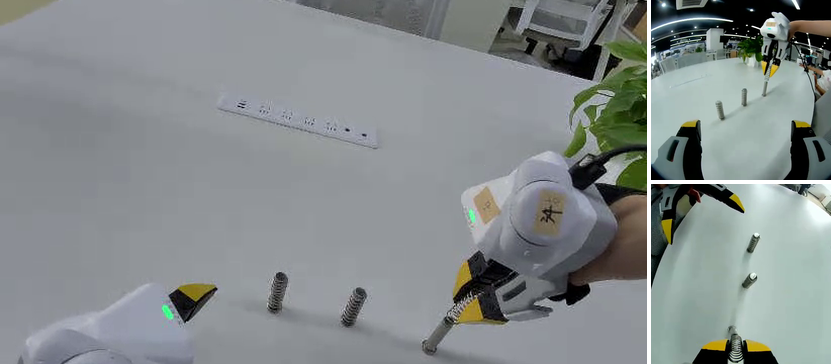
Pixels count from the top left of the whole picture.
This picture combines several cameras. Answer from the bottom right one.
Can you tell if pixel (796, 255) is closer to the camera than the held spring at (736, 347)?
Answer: No.
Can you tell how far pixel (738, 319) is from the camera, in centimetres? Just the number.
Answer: 19.4
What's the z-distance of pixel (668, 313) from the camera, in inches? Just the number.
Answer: 6.8
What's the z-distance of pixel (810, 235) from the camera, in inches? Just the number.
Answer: 12.7
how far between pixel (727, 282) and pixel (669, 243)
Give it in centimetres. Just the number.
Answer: 13.8
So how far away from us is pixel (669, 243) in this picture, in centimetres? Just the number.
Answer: 14.7
